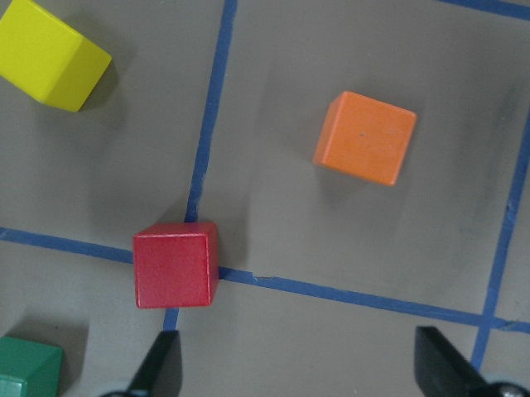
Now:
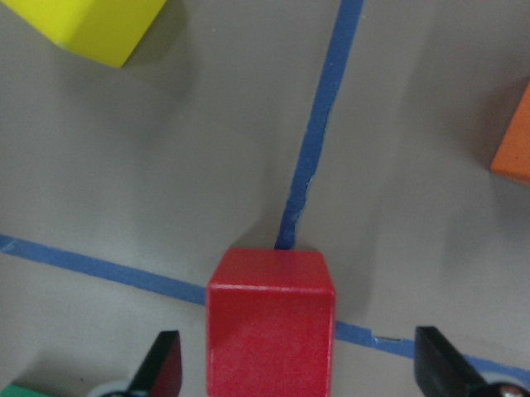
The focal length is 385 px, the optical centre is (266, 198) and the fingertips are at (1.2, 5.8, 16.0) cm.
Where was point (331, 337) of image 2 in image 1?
[209, 263]
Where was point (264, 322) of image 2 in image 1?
[168, 257]
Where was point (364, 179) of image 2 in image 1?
[237, 173]
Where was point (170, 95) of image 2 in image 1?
[110, 127]
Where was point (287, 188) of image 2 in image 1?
[189, 182]
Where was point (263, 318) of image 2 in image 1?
[168, 255]
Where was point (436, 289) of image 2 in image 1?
[289, 241]
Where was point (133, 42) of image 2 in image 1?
[85, 96]
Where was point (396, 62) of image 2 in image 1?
[249, 101]
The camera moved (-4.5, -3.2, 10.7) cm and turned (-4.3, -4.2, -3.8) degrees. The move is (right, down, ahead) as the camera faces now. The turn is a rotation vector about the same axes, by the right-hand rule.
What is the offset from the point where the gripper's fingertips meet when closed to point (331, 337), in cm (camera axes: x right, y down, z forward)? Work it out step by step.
Match in image 1: (209, 263)
Lens distortion: small
With the camera's turn undone = (209, 263) rotated by (4.3, 4.2, 3.8) degrees = (235, 230)
Parallax in y = 230 − 337 = -107 px
Pixels from centre = 230 − 198 = 32 px
Depth = (focal length × move down − pixels from centre × move ahead) / parallax = (385 × (-3.2) − 32 × 10.7) / (-107) = (-1232 − 342.4) / (-107) = -1574.4 / (-107) = 14.7 cm
Right of the camera = (x − centre x) × depth / focal length = (331 − 266) × 14.7 / 385 = 2.5 cm
Down from the camera = (y − centre y) × depth / focal length = (337 − 198) × 14.7 / 385 = 5.3 cm
Offset = (right, down, depth) − fingertips = (2.5, 5.3, 14.7) − (1.2, 5.8, 16.0) = (1.3, -0.5, -1.3) cm
Between the fingers? yes
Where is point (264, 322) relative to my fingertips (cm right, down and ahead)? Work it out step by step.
Match in image 1: (168, 257)
Lens distortion: small
With the camera's turn undone = (168, 257) rotated by (4.3, 4.2, 3.8) degrees = (196, 221)
Parallax in y = 221 − 322 = -101 px
Pixels from centre = 221 − 198 = 23 px
Depth = (focal length × move down − pixels from centre × move ahead) / parallax = (385 × (-3.2) − 23 × 10.7) / (-101) = (-1232 − 246.1) / (-101) = -1478.1 / (-101) = 14.6 cm
Right of the camera = (x − centre x) × depth / focal length = (264 − 266) × 14.6 / 385 = -0.1 cm
Down from the camera = (y − centre y) × depth / focal length = (322 − 198) × 14.6 / 385 = 4.7 cm
Offset = (right, down, depth) − fingertips = (-0.1, 4.7, 14.6) − (1.2, 5.8, 16.0) = (-1.3, -1.1, -1.4) cm
Between the fingers? maybe
